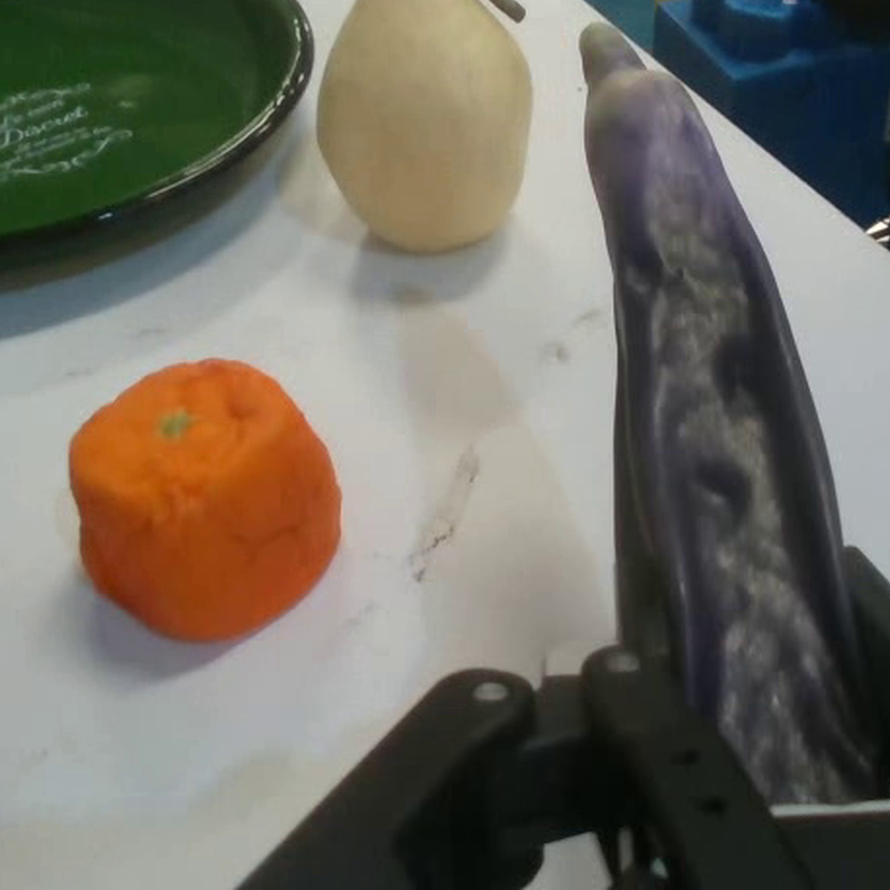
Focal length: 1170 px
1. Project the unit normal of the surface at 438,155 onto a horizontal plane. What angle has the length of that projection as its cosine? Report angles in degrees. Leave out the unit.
5
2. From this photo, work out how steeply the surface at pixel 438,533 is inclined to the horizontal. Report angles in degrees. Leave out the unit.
0
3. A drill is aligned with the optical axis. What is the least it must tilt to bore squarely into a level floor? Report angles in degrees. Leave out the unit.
44
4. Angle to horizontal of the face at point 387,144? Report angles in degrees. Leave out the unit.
83
